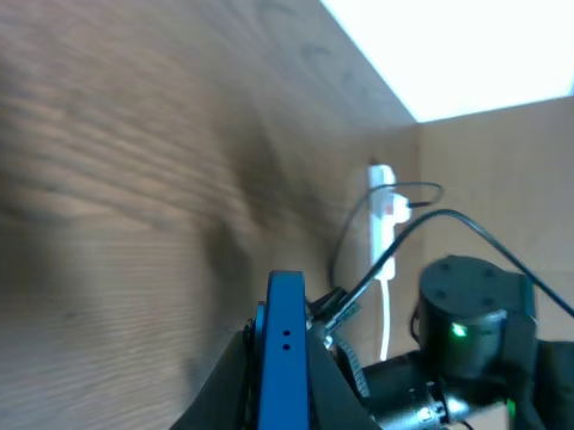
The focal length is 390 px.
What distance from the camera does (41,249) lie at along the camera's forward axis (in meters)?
0.214

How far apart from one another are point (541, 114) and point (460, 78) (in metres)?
0.263

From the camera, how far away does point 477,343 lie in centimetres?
24.2

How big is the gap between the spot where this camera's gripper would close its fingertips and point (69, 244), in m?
0.185

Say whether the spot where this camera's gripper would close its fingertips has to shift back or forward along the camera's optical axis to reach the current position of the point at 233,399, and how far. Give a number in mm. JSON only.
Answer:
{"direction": "back", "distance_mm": 33}

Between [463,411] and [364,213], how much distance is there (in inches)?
17.01

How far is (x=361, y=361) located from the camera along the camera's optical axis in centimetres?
63.3

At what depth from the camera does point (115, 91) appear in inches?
10.28

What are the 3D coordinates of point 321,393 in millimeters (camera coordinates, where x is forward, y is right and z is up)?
(65, 6, -30)

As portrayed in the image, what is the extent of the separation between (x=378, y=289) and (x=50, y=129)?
0.619 meters

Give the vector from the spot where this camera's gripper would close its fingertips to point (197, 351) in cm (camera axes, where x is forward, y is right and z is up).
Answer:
(22.2, -7.0, -7.9)

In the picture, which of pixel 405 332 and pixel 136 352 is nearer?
pixel 136 352

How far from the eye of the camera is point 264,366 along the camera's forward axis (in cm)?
7.2

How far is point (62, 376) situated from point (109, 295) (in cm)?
5.3

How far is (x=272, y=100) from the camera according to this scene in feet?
1.428

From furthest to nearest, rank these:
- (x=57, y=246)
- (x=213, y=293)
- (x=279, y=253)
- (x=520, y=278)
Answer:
(x=279, y=253) → (x=213, y=293) → (x=520, y=278) → (x=57, y=246)

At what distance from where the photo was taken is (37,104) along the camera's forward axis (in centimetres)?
21.6

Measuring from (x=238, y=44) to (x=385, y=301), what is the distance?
53.7 cm

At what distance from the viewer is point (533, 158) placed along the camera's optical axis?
937 millimetres

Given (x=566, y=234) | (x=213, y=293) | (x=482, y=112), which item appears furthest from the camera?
(x=482, y=112)

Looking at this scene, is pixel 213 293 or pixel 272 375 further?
pixel 213 293

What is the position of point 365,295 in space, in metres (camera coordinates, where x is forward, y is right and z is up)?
(0.659, 0.132, -0.136)

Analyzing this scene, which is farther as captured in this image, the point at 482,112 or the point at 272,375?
the point at 482,112

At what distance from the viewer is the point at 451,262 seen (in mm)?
270

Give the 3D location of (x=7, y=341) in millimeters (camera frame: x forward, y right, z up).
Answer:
(197, -145, -66)

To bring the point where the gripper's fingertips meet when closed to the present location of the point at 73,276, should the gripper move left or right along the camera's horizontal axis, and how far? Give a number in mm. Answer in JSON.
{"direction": "left", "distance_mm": 125}

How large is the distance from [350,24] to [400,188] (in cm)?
39.1
